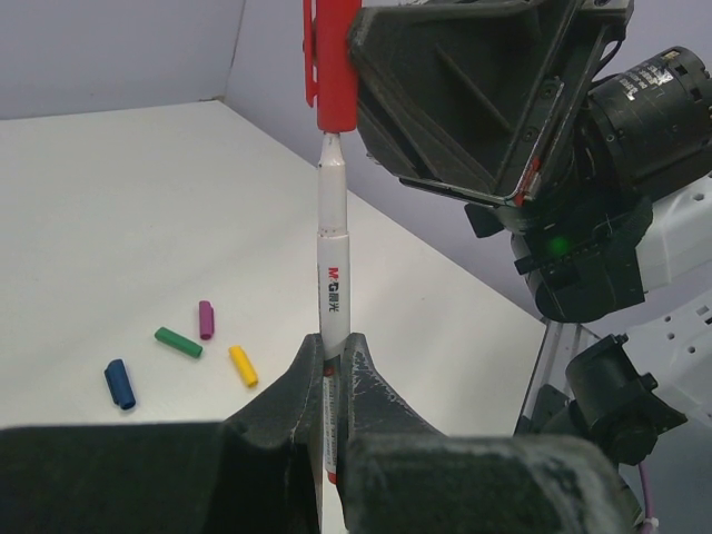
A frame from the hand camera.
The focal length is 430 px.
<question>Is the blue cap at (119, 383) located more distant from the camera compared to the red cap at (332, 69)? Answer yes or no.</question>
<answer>yes</answer>
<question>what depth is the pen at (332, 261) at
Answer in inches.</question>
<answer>4.9 in</answer>
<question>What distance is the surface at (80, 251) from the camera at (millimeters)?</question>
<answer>425 mm</answer>
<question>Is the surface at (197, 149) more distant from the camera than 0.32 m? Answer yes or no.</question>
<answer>yes</answer>
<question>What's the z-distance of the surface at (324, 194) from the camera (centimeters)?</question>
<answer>12.0 cm</answer>
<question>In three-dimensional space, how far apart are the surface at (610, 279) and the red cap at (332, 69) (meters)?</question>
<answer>0.222 m</answer>
